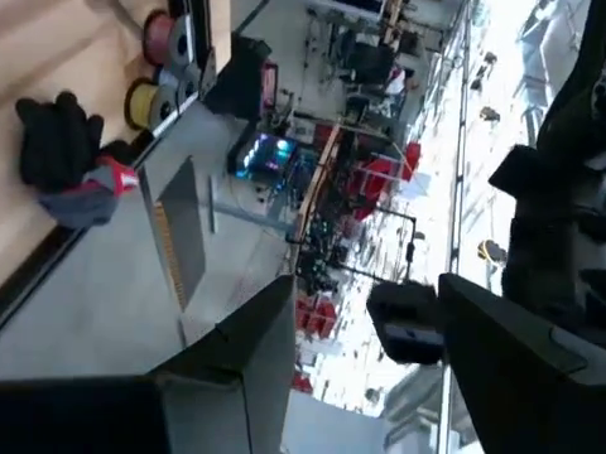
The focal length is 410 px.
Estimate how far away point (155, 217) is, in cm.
285.7
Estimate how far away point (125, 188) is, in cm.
39.3
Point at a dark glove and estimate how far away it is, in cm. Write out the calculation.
Location: (62, 134)
Endpoints: (58, 95), (64, 190)
Span in the image = √((64 − 58)² + (190 − 95)²) = 95 px
Actual span ≈ 8.3 cm
Distance = focal length × actual span / span in the image = 410 × 8.3 / 95 = 35.8 cm
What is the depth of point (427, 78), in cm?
502.9
